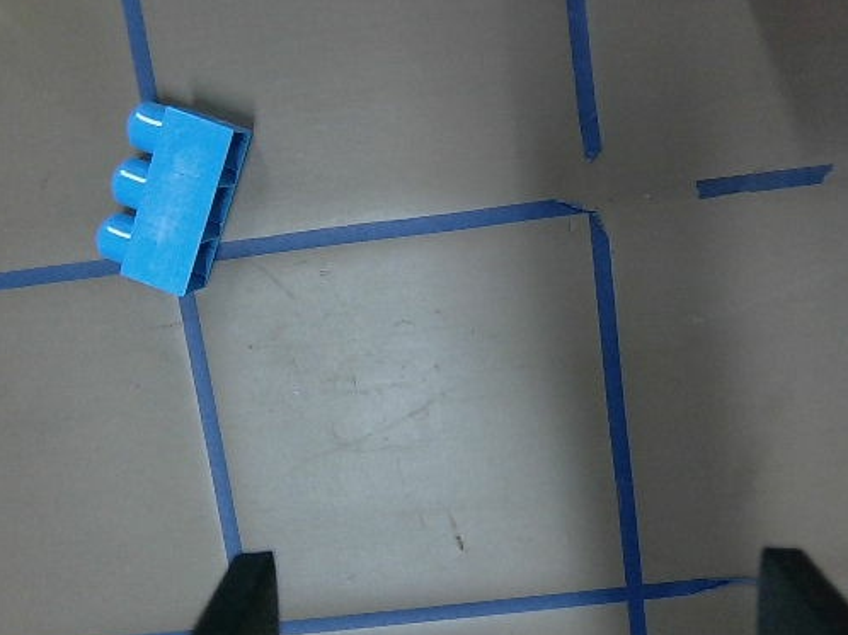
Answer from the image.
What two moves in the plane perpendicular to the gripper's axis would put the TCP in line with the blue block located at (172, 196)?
Left by 165 millimetres / up by 70 millimetres.

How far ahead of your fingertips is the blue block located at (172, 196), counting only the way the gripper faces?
About 262 millimetres.

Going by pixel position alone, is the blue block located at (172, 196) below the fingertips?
No.

